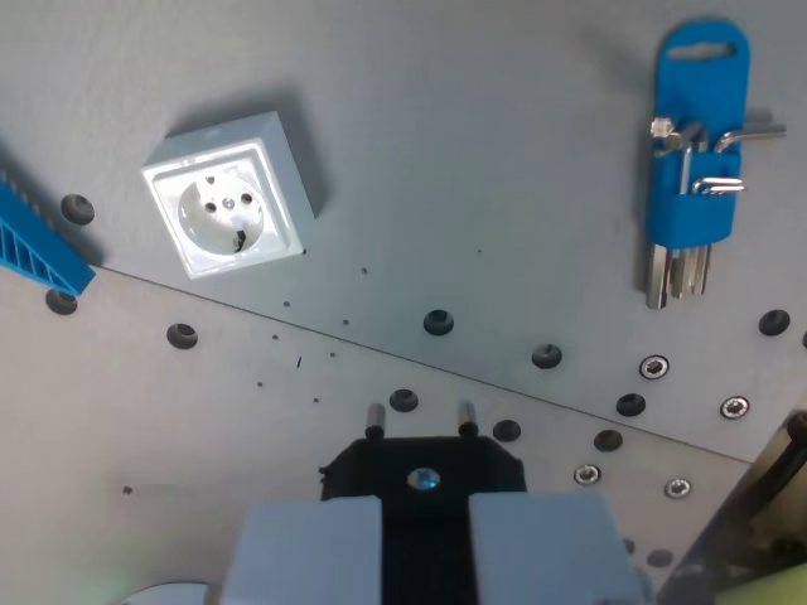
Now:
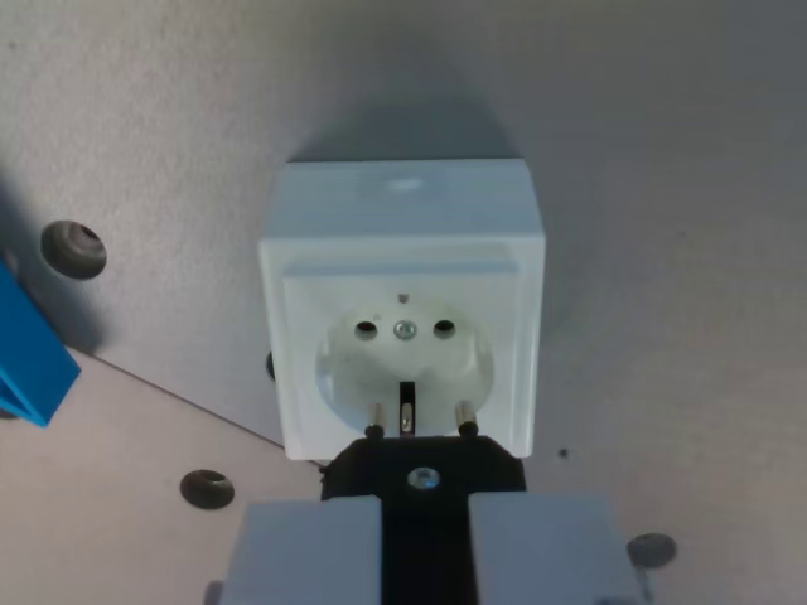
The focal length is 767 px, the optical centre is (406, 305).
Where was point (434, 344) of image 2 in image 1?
[243, 208]
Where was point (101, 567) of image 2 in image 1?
[139, 401]
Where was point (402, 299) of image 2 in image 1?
[211, 180]
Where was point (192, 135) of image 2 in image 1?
[116, 136]
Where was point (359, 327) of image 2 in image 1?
[207, 206]
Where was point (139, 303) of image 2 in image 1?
[116, 231]
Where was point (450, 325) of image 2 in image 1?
[249, 196]
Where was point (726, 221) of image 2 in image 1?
[389, 118]
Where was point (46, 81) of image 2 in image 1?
[44, 126]
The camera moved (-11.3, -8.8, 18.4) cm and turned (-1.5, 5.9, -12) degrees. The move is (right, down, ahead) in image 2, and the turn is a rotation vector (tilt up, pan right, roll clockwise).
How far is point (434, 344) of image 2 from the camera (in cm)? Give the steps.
Same point in image 1: (243, 208)
Lens distortion: small
Corrected for the turn = (243, 208) rotated by (1.5, -5.9, 12) degrees = (185, 144)
Shift in x = 185 - 434 = -249 px
Pixels from centre = 185 - 406 = -221 px
Depth = (focal length * move right - pixels from centre * move ahead) / shift = (767 * (-11.3) - (-221) * 18.4) / (-249) = (-8667.1 - (-4066.4)) / (-249) = -4600.7 / (-249) = 18.5 cm
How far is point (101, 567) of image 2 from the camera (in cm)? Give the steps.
Same point in image 1: (139, 401)
Lens distortion: small
Corrected for the turn = (139, 401) rotated by (1.5, -5.9, 12) degrees = (35, 316)
Shift in y = 316 - 567 = -251 px
Pixels from centre = 316 - 305 = 11 px
Depth = (focal length * move down - pixels from centre * move ahead) / shift = (767 * (-8.8) - 11 * 18.4) / (-251) = (-6749.6 - 202.4) / (-251) = -6952 / (-251) = 27.7 cm
